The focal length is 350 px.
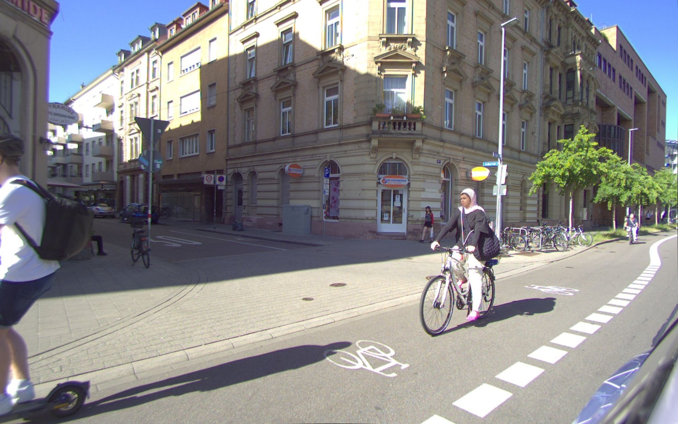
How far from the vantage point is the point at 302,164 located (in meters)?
19.0

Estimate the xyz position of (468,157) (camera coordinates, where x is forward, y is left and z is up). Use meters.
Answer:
(18.49, -7.04, 2.58)

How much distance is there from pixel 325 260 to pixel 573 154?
17.1 m

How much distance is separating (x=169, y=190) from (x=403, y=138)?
24.0 m

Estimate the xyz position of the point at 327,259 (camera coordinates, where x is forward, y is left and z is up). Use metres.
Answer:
(10.39, 0.22, -1.46)

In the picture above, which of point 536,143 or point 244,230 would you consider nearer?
point 244,230

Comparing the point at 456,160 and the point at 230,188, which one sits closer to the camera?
the point at 456,160

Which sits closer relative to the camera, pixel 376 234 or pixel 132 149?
pixel 376 234

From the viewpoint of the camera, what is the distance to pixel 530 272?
891 cm

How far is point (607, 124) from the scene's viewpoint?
110 ft

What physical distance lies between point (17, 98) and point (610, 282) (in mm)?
14253

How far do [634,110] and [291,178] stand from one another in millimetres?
46457

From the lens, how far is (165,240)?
1484 centimetres

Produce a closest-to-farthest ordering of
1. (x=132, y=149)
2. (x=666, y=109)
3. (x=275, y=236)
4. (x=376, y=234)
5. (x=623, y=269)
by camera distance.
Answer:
(x=623, y=269)
(x=376, y=234)
(x=275, y=236)
(x=132, y=149)
(x=666, y=109)

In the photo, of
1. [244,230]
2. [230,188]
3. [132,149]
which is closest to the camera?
[244,230]

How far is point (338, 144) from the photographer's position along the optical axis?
17.3 metres

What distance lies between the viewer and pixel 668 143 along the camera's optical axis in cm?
5929

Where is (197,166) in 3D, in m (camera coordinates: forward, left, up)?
(26.57, 10.38, 3.02)

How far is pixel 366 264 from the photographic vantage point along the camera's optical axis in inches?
371

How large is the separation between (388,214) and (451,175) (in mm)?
3854

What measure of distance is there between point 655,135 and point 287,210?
2378 inches

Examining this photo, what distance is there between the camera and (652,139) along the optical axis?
167 feet

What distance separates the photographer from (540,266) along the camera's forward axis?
10.2m
